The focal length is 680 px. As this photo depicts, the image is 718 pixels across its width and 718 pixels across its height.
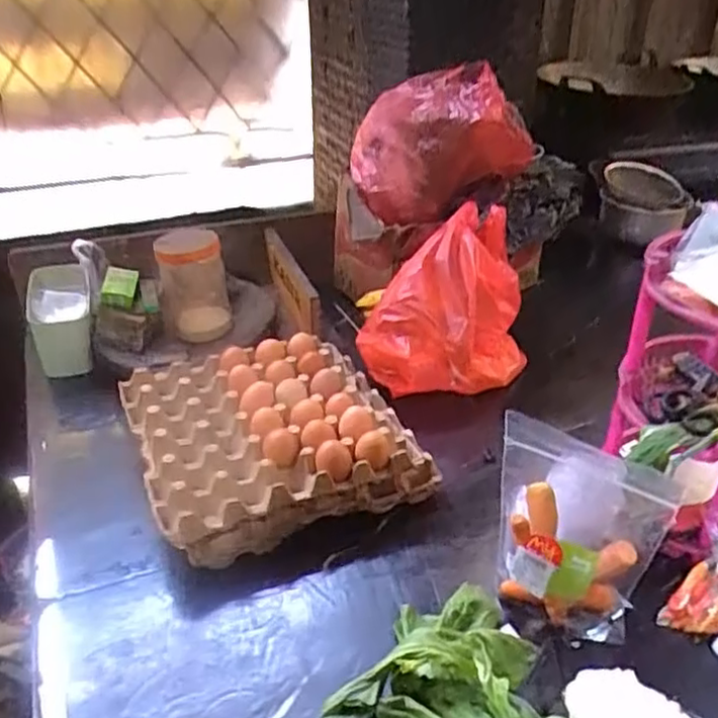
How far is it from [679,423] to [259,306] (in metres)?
0.71

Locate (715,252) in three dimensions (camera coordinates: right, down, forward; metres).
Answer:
(0.369, -0.110, 0.700)

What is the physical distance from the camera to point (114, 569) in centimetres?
73.9

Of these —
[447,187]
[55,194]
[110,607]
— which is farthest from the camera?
[55,194]

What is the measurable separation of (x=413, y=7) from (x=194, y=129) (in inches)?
30.73

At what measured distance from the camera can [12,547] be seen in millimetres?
1155

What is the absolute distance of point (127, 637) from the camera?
67.3cm

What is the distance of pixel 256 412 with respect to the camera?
0.83 m

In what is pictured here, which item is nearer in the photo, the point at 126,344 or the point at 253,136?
the point at 126,344

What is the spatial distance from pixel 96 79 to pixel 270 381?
1.47m

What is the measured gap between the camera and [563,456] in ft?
2.11

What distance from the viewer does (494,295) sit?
0.93 metres

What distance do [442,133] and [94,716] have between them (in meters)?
0.84

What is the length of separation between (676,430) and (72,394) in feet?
2.75

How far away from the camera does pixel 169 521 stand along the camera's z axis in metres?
0.71

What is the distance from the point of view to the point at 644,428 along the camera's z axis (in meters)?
0.70

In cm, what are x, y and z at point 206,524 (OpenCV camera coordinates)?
(-16.0, 17.4, 71.1)

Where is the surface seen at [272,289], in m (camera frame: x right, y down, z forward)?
(-0.154, -0.124, 1.210)

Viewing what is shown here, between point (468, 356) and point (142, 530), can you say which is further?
point (468, 356)

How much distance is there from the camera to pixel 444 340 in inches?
36.97

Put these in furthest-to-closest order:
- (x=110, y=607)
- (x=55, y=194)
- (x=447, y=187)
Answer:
(x=55, y=194) → (x=447, y=187) → (x=110, y=607)

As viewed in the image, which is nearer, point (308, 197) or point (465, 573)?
point (465, 573)

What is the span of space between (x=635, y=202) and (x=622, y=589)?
100.3 cm
